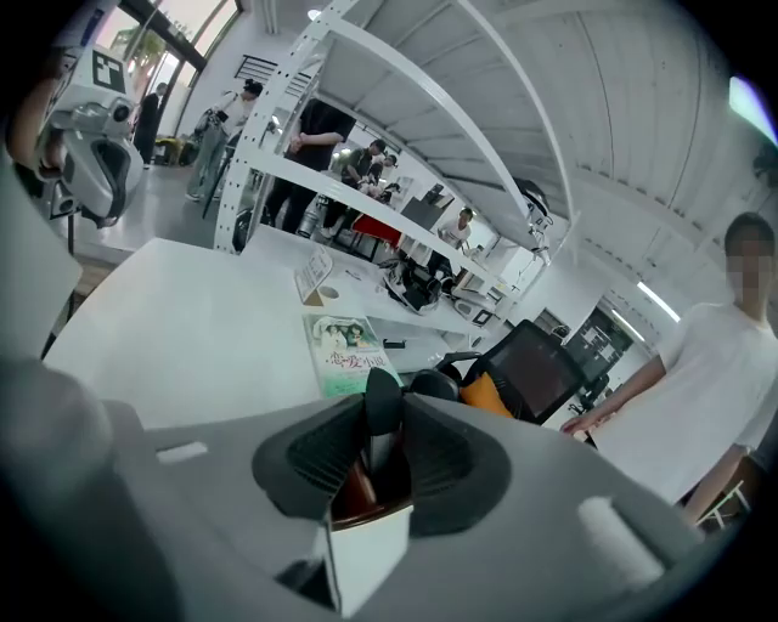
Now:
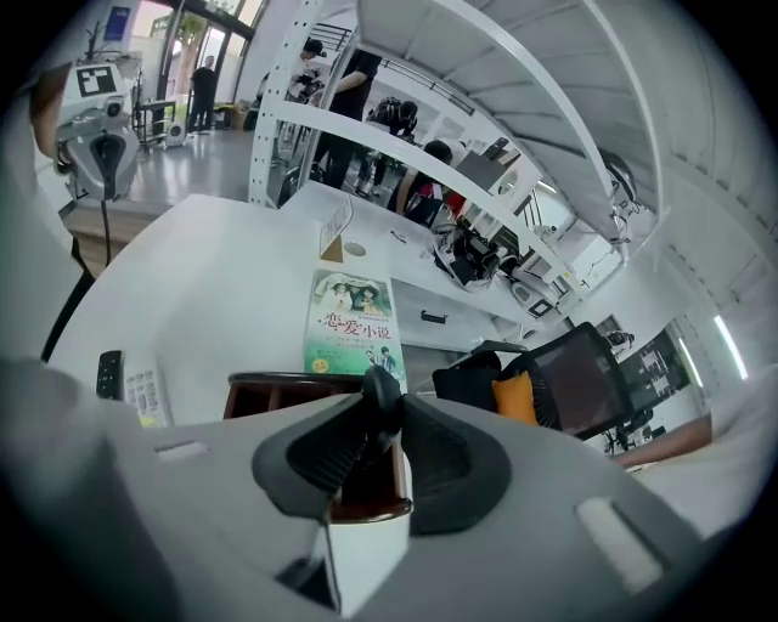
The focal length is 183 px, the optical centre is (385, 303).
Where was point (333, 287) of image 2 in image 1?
[326, 329]
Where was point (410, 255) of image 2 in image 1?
[368, 291]
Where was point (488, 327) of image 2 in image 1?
[439, 343]
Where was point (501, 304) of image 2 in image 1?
[448, 320]
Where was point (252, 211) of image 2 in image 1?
[222, 259]
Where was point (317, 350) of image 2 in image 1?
[335, 386]
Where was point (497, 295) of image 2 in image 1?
[444, 314]
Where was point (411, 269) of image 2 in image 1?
[371, 303]
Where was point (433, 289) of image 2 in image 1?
[391, 318]
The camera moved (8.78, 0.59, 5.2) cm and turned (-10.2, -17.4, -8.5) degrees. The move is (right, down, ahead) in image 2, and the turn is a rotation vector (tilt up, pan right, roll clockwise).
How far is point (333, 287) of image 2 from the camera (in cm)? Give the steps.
Same point in image 1: (326, 329)
Lens distortion: small
Corrected for the turn = (326, 329) rotated by (10.2, 17.4, 8.5) degrees = (383, 291)
Parallax in x = 383 - 333 = 50 px
Pixels from centre = 383 - 385 = -2 px
Depth = (focal length * move right - pixels from centre * move ahead) / parallax = (183 * 8.78 - (-2) * 5.2) / 50 = (1606.74 - (-10.4)) / 50 = 1617.14 / 50 = 32.3 cm
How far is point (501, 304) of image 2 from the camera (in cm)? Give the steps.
Same point in image 1: (448, 320)
Lens distortion: too large to triangulate
Depth by eye ≈ 101.4 cm
